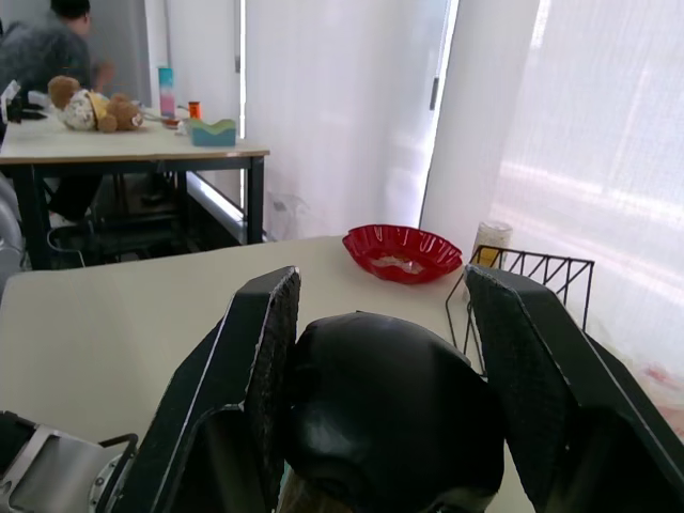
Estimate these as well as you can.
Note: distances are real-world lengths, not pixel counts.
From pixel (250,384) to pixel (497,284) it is 2.0 inches.
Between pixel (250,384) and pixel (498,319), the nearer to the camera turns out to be pixel (250,384).
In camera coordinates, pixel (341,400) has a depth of 2.8 inches.
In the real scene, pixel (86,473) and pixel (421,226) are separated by 37.4 inches, point to point.
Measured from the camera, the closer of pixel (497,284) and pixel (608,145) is pixel (497,284).
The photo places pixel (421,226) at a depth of 44.2 inches.
